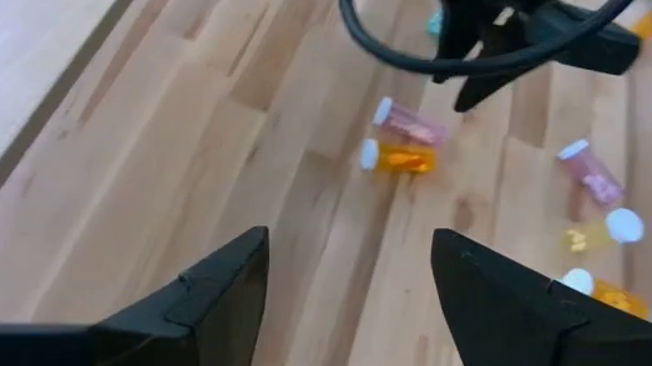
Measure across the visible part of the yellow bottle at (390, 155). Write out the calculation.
Actual span ≈ 6.9 cm
Edges: (360, 154), (435, 158)
Apparent span = sqrt((435 - 360)^2 + (158 - 154)^2) = 75 px
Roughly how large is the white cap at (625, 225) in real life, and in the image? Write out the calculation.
Actual span ≈ 2.8 cm
Edges: (607, 225), (643, 225)
Apparent span = 643 - 607 = 36 px
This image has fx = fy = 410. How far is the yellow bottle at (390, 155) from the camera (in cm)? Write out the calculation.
Depth = focal length * actual span / apparent span = 410 * 6.9 / 75 = 37.7 cm
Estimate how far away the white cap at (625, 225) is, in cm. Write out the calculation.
Depth = focal length * actual span / apparent span = 410 * 2.8 / 36 = 31.9 cm
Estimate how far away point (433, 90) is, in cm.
40.4
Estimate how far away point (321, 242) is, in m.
0.34
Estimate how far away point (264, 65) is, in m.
0.38
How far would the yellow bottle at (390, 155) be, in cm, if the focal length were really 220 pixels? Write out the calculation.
Depth = focal length * actual span / apparent span = 220 * 6.9 / 75 = 20.2 cm
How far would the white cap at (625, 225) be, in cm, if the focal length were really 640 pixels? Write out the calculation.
Depth = focal length * actual span / apparent span = 640 * 2.8 / 36 = 49.8 cm
